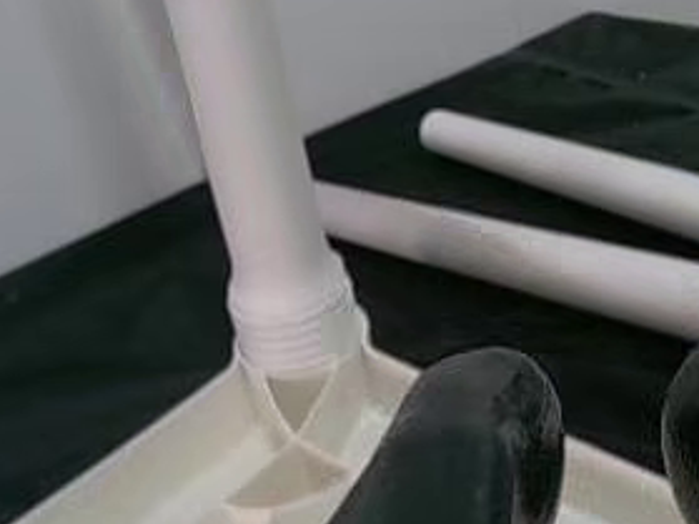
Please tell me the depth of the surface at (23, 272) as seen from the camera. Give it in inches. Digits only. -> 21.1
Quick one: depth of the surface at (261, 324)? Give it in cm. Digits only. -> 35.2
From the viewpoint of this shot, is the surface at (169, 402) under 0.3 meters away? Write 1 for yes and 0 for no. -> 0
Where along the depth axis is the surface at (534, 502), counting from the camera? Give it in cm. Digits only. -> 8.2
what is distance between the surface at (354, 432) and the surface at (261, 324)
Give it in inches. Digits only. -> 2.2
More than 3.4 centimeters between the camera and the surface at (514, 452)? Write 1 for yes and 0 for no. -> 1
